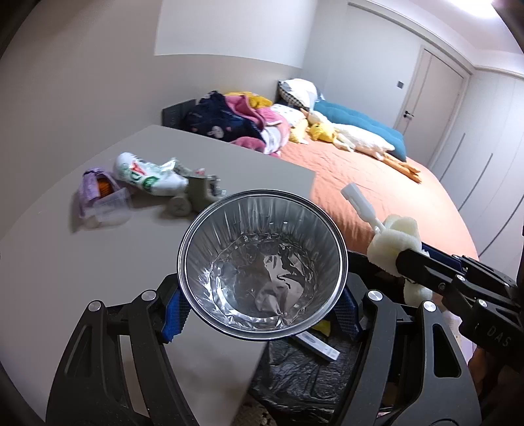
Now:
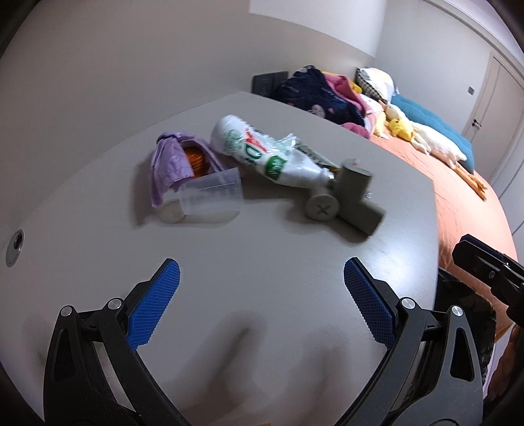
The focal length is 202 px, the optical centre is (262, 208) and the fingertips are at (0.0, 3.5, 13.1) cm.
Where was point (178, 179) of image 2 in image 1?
[91, 199]
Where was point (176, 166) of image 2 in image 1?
[90, 191]
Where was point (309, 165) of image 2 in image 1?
[173, 179]
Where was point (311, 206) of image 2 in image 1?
[171, 207]
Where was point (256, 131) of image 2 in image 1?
[140, 161]
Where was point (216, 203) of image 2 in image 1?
[117, 212]
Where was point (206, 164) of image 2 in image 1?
[111, 188]
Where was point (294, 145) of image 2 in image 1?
[173, 166]
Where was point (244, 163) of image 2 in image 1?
[131, 184]
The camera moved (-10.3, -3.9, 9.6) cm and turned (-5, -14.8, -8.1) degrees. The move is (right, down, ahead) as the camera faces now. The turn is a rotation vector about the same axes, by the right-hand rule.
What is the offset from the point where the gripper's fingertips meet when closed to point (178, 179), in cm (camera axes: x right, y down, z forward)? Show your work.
In image 1: (91, 199)
Lens distortion: too large to triangulate
Depth by eye ≈ 16.1 cm
Right of the camera ≈ -7.2 cm
Down from the camera ≈ -2.5 cm
Offset = (right, down, depth) - fingertips = (-7.2, -2.5, 16.1) - (0.0, 3.5, 13.1) = (-7.2, -6.0, 3.0) cm
If I closed now, would that point be between the fingertips? no
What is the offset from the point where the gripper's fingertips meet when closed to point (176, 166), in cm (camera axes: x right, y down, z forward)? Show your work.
In image 1: (90, 191)
Lens distortion: too large to triangulate
Depth by eye ≈ 16.6 cm
Right of the camera ≈ -7.7 cm
Down from the camera ≈ -3.7 cm
Offset = (right, down, depth) - fingertips = (-7.7, -3.7, 16.6) - (0.0, 3.5, 13.1) = (-7.7, -7.2, 3.5) cm
If I closed now, would that point be between the fingertips? no
